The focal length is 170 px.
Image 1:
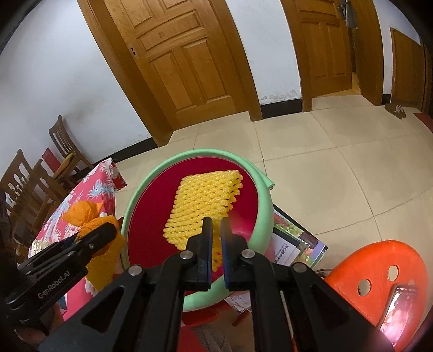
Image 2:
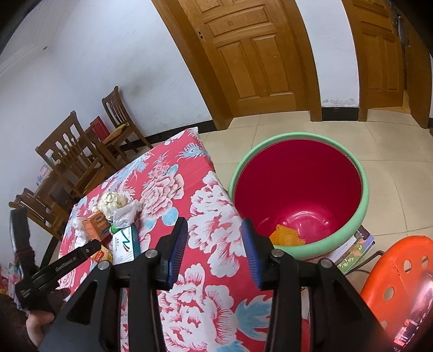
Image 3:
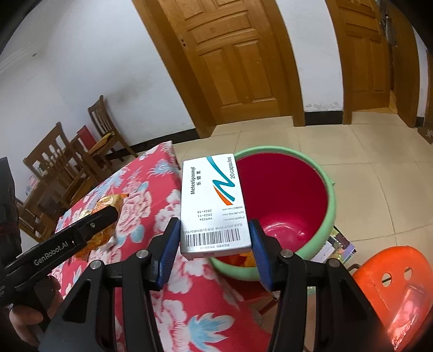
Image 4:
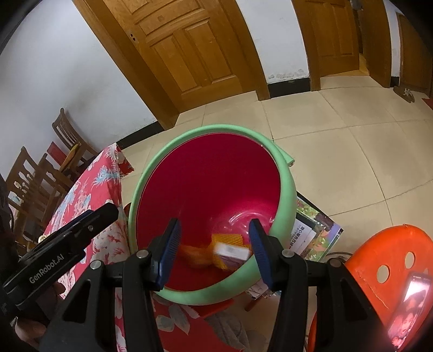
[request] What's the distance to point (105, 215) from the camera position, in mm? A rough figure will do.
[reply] Around 126 mm.
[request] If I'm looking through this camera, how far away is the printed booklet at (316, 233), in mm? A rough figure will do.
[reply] It's 317 mm away.
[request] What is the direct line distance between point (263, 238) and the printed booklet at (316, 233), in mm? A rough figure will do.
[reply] Roughly 317 mm.
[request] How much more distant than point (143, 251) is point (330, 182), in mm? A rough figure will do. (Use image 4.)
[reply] That's about 556 mm.
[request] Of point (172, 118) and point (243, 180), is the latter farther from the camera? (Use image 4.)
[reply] No.
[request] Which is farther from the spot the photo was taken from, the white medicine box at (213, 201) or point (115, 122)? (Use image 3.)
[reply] Farther: point (115, 122)
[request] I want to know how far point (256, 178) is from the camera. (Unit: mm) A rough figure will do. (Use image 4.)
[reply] Roughly 307 mm.
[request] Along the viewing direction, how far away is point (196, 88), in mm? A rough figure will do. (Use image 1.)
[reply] It's about 1289 mm away.
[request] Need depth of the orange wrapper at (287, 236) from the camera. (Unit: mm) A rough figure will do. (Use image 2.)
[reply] 373 mm.
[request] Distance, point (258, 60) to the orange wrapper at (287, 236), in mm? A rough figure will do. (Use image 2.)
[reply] About 1378 mm, straight-line.
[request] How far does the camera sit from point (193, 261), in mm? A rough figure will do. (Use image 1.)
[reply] Around 75 mm.
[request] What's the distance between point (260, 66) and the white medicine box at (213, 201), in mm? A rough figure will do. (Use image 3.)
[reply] Just about 1429 mm.
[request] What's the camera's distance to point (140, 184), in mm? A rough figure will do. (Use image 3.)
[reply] Somewhere near 366 mm.
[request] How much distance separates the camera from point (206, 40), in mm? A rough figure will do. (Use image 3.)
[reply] I'd say 1046 mm.
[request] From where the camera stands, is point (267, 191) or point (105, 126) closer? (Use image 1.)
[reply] Going with point (267, 191).
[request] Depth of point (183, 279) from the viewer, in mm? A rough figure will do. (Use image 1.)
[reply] About 66 mm from the camera.
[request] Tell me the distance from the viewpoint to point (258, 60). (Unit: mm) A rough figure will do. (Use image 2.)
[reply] Estimated at 1107 mm.
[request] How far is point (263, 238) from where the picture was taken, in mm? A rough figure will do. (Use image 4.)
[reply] That's 92 mm.
